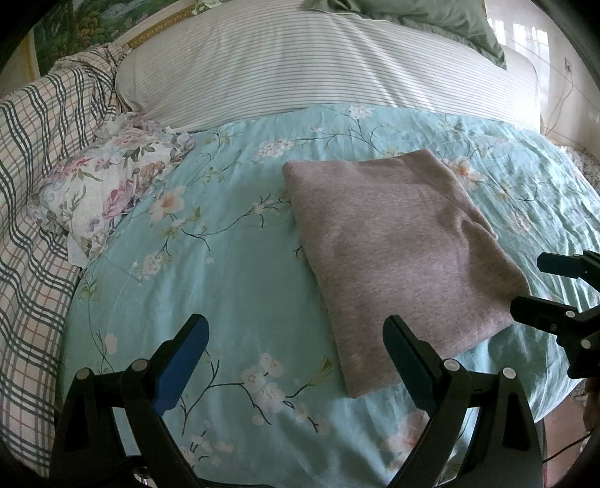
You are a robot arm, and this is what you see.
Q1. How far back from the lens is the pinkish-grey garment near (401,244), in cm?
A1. approx. 21.6cm

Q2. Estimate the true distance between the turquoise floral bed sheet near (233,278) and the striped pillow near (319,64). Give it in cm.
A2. approx. 51.7cm

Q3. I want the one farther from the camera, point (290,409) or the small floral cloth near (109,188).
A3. the small floral cloth near (109,188)

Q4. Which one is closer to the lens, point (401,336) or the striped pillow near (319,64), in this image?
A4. point (401,336)

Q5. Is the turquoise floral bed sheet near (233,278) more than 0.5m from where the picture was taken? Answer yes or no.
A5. no

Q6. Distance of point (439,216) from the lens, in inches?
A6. approx. 9.2in

